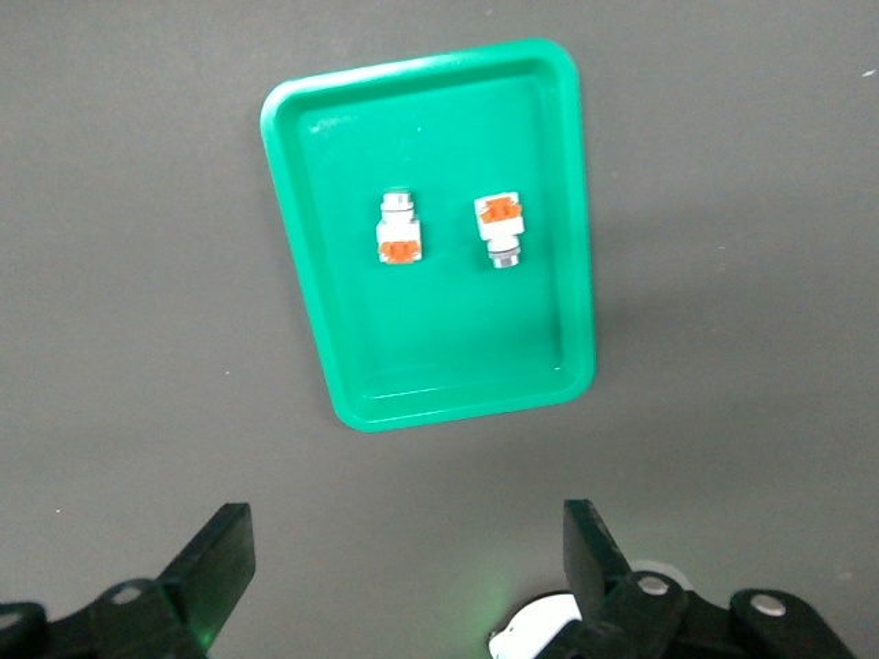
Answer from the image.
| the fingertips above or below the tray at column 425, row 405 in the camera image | below |
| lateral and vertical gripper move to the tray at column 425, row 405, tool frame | left by 9mm / down by 43mm |
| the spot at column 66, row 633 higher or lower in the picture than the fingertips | lower |
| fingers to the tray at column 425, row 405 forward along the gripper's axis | 378mm |
